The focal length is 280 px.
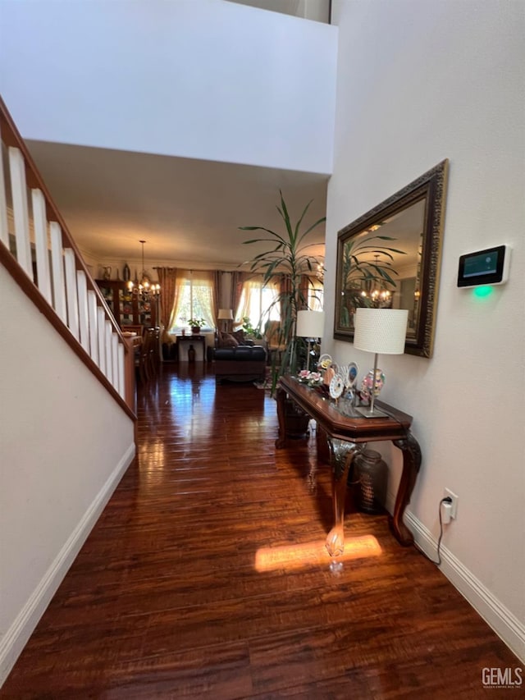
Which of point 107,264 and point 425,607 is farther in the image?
point 107,264

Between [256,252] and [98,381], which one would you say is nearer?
[98,381]

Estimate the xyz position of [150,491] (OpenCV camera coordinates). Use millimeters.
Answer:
(-819, 1032, 2080)

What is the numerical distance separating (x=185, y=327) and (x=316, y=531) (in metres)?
6.65

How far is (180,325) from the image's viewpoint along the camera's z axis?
25.1 feet

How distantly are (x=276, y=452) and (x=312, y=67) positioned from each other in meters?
3.52

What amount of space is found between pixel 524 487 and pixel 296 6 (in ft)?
19.2

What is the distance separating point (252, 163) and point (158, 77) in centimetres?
97

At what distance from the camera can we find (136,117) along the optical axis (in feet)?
7.69

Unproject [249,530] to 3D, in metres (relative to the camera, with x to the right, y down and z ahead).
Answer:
(-0.08, 1.08, 1.71)

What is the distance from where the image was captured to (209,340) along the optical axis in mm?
7723

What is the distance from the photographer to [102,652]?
1.08 meters

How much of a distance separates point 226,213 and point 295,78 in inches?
63.6

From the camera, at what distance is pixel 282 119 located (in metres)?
2.53

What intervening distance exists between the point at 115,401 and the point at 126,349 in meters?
0.56

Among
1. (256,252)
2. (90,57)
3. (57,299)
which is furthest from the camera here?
(256,252)

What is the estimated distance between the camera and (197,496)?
2029mm

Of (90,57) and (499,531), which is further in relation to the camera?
(90,57)

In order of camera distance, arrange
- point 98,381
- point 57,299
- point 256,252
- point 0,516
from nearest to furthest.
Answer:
point 0,516, point 57,299, point 98,381, point 256,252

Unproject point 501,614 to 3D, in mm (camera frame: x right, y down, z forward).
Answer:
(975, 1077, 1159)

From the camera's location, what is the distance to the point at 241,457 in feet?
8.48

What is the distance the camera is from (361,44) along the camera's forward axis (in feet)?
7.14

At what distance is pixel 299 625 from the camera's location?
119 cm
